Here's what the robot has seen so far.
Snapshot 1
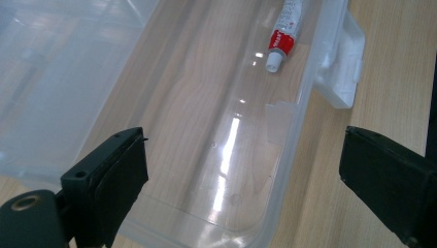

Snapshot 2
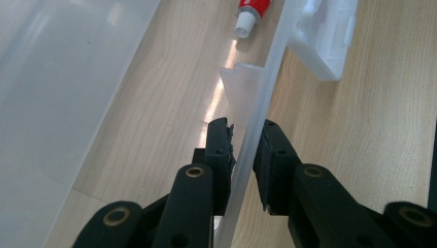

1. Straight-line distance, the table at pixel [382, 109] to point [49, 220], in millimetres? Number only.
276
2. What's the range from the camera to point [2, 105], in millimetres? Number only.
210
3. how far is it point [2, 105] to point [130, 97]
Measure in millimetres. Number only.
127
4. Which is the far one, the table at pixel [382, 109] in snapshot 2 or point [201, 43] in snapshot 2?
point [201, 43] in snapshot 2
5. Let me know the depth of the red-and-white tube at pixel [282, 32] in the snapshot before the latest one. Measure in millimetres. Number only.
241
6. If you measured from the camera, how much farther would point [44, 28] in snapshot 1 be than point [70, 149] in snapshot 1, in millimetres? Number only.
82
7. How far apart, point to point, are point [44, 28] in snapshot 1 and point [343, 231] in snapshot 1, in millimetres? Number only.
482
